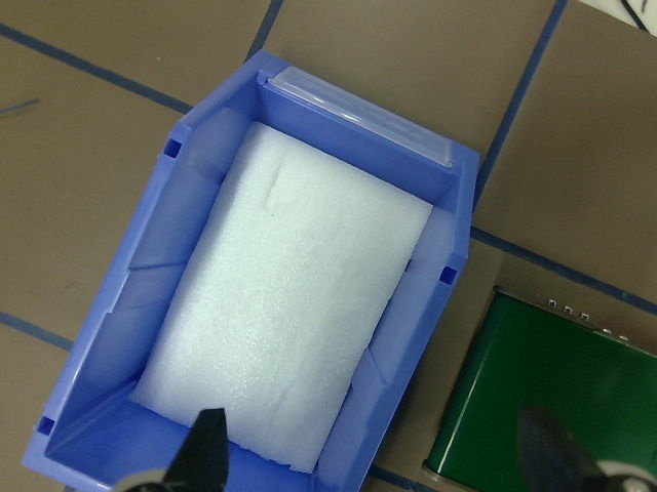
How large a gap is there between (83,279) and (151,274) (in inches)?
5.46

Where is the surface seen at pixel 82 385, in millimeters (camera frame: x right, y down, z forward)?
(-165, 93, 311)

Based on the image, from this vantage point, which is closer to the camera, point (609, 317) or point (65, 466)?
point (65, 466)

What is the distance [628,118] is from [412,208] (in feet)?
0.76

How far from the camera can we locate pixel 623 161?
448mm

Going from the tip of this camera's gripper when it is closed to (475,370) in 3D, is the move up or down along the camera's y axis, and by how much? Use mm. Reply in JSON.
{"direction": "down", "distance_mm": 41}

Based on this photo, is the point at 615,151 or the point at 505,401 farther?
the point at 615,151

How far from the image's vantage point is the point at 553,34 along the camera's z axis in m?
0.45

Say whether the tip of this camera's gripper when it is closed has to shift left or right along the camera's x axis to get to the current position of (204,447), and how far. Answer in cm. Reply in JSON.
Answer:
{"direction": "left", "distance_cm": 4.5}

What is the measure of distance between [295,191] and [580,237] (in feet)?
0.89

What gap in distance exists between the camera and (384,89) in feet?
1.46

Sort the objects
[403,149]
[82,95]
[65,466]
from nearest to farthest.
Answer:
[65,466] → [403,149] → [82,95]

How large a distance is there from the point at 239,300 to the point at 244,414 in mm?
98

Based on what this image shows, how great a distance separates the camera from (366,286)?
1.355ft

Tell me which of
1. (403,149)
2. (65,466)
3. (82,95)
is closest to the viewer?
(65,466)

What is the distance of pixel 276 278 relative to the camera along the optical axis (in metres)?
0.41

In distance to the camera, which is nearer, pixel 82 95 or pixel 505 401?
pixel 505 401

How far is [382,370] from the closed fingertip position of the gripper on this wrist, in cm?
16.6

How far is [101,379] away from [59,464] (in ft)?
0.19

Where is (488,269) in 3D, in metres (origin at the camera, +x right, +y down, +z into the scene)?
(0.145, 0.022, 0.444)

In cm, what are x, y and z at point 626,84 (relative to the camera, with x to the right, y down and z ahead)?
(27.9, -15.3, 44.8)

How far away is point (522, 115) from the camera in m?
0.45

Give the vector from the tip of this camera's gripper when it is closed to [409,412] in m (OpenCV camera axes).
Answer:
(0.059, 0.097, 0.280)

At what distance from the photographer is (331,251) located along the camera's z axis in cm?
41.3

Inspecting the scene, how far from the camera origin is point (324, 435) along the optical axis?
1.347ft

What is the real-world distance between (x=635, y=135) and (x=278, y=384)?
0.41 meters

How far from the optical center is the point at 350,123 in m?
0.36
